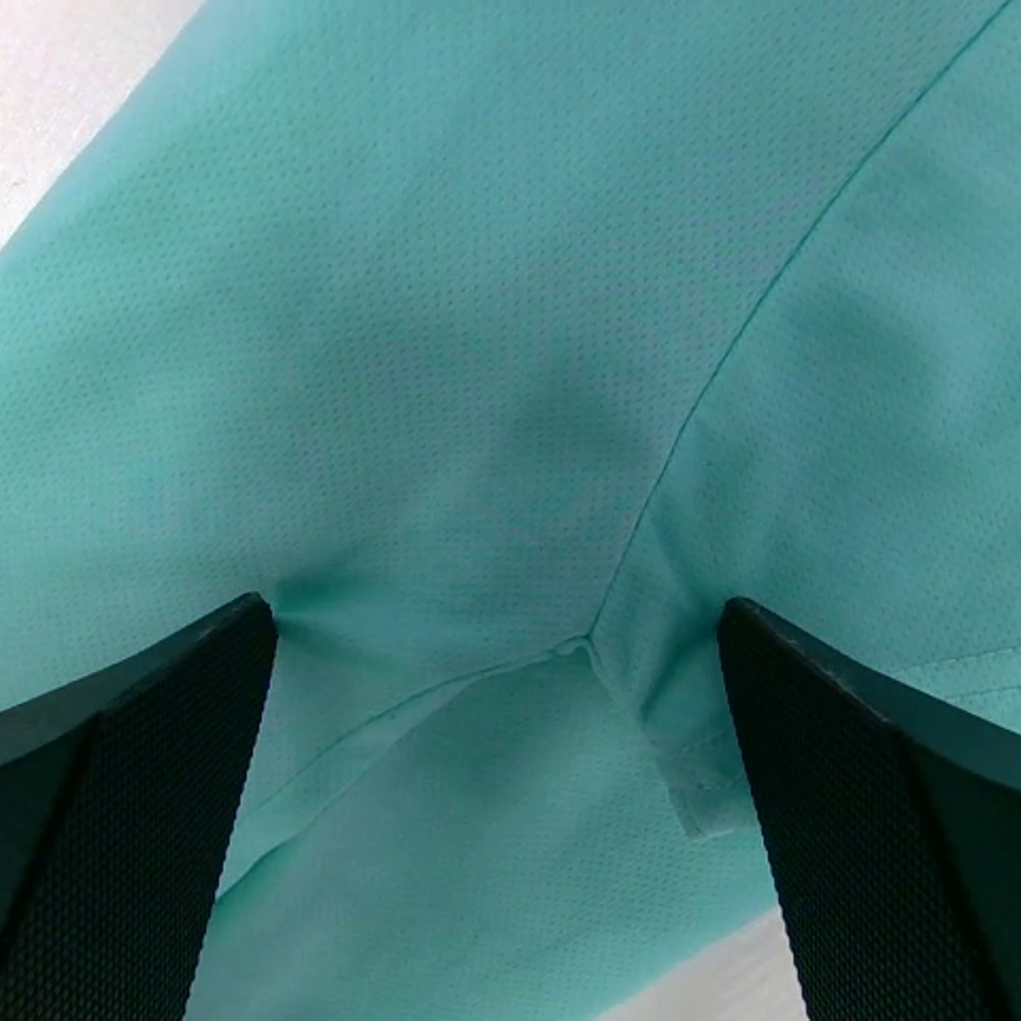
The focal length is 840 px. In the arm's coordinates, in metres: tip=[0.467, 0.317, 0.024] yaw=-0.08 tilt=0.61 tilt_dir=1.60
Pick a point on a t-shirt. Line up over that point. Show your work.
T-shirt: pixel (507, 335)
Where the gripper would land: (491, 610)
Error right in the image ≈ 0.003 m
Error up in the image ≈ 0.049 m
Image right, in the arm's axes = (cos(yaw), sin(yaw)) = (cos(-0.08), sin(-0.08)) = (0.997, -0.080)
Image up, in the arm's axes = (-sin(yaw), cos(yaw)) = (0.080, 0.997)
Move = error right * image right + error up * image up = 0.003 * (0.997, -0.080) + 0.049 * (0.080, 0.997) = (0.007, 0.049) m
Goal = tip + move = (0.467, 0.317) + (0.007, 0.049) = (0.474, 0.366) m
Distance to move = sqrt(0.007^2 + 0.049^2) = 0.049 m
Lined up to begin with (within 0.02 m)? 0.049 >= 0.02, so no
